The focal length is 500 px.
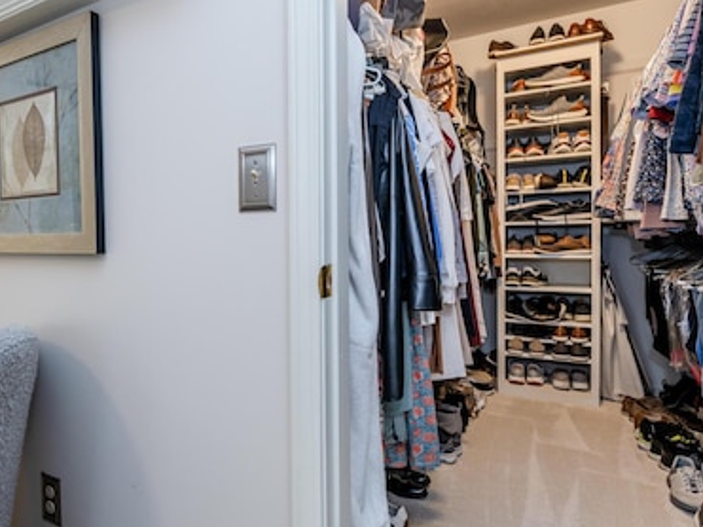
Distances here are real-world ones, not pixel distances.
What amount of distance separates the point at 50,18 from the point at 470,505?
6.84 ft

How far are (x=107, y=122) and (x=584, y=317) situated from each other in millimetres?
2982

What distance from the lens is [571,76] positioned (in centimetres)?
315

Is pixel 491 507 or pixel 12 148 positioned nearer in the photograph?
pixel 12 148

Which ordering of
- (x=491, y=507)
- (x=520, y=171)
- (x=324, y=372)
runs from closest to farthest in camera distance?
1. (x=324, y=372)
2. (x=491, y=507)
3. (x=520, y=171)

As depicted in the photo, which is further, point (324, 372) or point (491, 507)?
point (491, 507)

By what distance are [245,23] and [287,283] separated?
1.56ft

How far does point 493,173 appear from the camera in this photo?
354 centimetres

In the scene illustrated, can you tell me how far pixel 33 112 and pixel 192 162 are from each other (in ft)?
1.66

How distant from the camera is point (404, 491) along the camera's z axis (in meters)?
2.03

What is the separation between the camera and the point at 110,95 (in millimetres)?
985

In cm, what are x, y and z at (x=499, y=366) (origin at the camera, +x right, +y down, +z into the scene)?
(87, 63, 338)

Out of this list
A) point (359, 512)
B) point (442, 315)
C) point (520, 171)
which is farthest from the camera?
point (520, 171)

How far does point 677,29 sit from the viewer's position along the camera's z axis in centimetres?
163

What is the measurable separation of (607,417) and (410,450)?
6.14ft

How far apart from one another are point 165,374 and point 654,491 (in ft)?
6.70

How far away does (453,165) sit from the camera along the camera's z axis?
197 cm

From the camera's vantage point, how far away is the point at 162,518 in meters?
1.00

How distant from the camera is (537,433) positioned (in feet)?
8.98

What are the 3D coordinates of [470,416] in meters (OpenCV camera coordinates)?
(0.58, 0.79, 2.84)

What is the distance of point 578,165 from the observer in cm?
331

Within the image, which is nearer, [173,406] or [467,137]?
[173,406]

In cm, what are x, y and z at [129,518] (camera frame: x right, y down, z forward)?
(-49, 56, 104)
